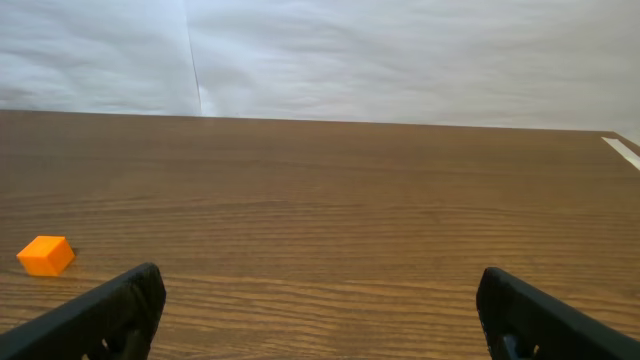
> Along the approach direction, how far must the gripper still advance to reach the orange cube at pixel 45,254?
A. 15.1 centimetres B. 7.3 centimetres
A
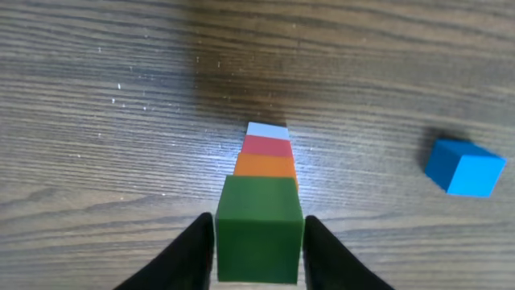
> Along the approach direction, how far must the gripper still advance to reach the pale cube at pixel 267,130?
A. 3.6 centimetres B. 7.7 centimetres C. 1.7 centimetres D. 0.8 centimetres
B
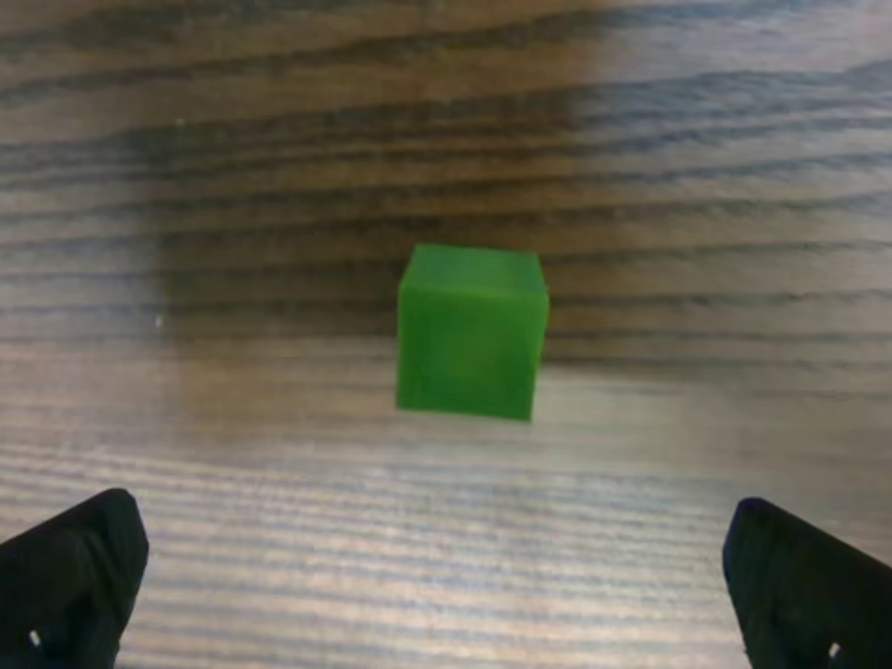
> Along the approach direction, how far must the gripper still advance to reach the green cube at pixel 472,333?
2.0 centimetres
